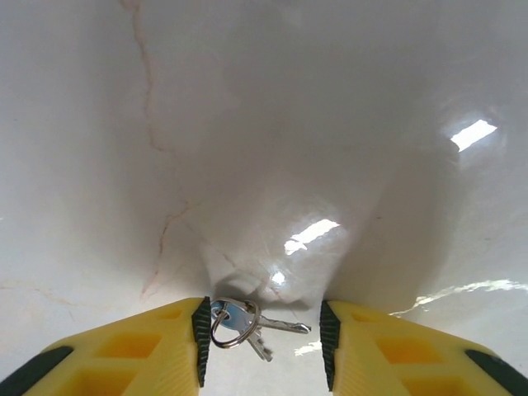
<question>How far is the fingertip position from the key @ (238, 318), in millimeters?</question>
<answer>10 mm</answer>
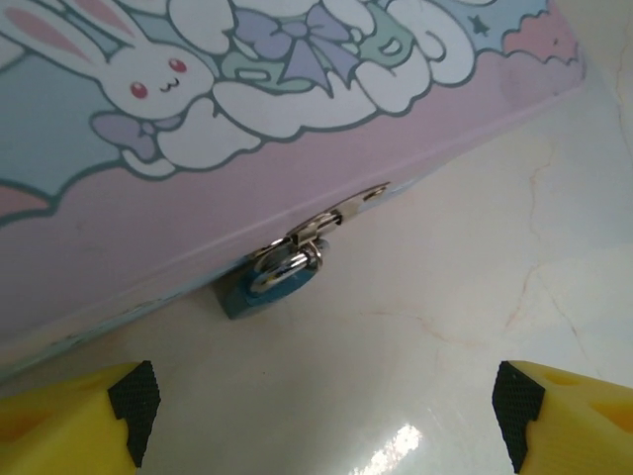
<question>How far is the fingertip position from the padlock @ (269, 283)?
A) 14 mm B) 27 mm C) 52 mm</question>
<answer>B</answer>
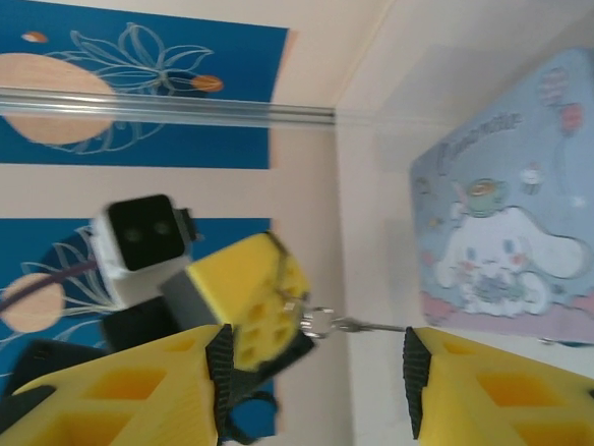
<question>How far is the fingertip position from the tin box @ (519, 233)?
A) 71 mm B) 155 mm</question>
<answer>B</answer>
